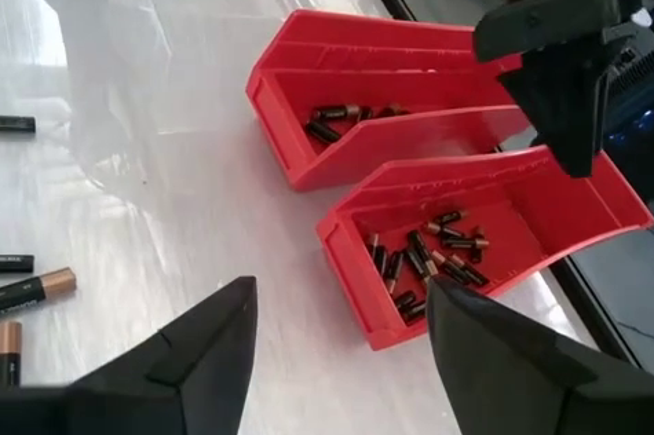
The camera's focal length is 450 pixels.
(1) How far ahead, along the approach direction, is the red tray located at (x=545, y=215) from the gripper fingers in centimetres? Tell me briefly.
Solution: Something like 34 cm.
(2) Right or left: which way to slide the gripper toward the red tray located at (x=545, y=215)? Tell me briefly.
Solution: Right, judging by the image.
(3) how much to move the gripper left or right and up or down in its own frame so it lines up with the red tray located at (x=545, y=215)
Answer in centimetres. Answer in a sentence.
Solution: Move the gripper 24 cm to the right and 10 cm down.
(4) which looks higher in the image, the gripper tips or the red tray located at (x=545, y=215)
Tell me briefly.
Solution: In the image, the red tray located at (x=545, y=215) appears higher than the gripper tips.
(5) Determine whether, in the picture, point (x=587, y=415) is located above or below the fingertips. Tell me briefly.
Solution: In the picture, point (x=587, y=415) is below the fingertips.
